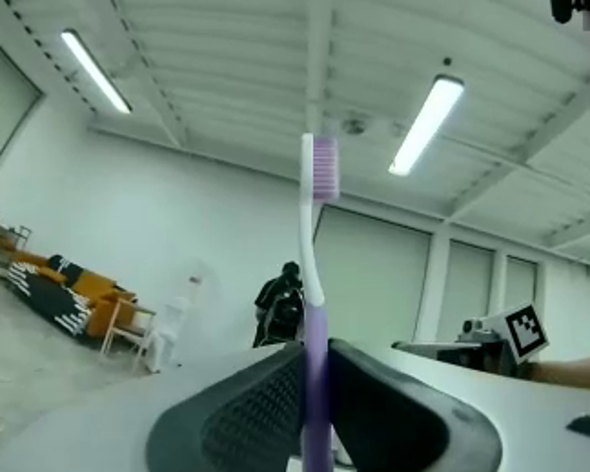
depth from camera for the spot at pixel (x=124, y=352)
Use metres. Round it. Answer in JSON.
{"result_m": 2.9}
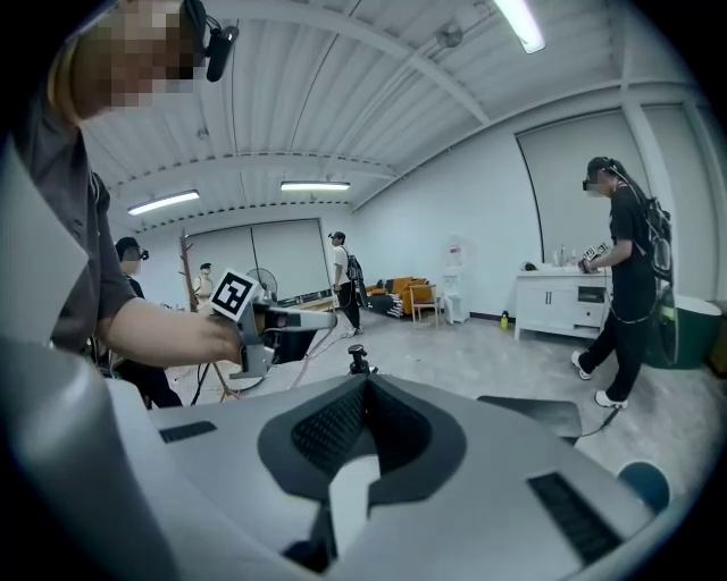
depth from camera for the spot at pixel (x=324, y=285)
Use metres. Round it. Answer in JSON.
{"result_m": 4.6}
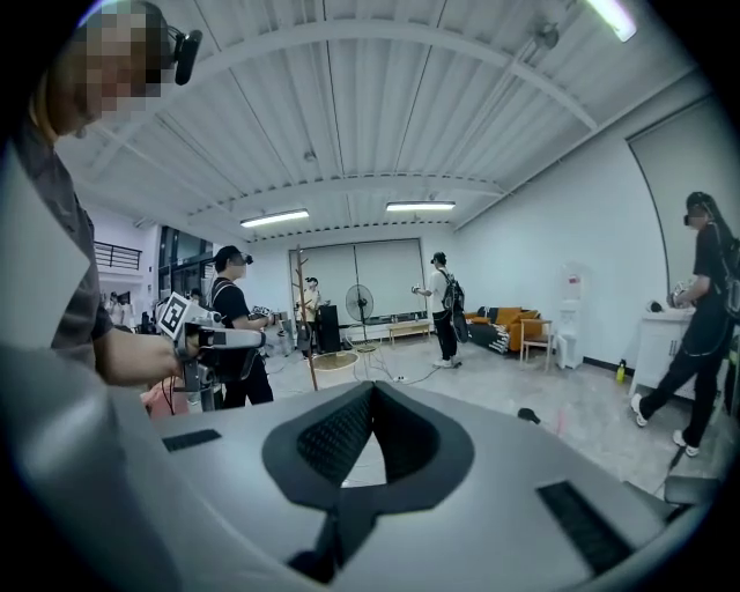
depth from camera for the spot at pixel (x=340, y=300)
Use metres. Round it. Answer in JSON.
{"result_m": 4.4}
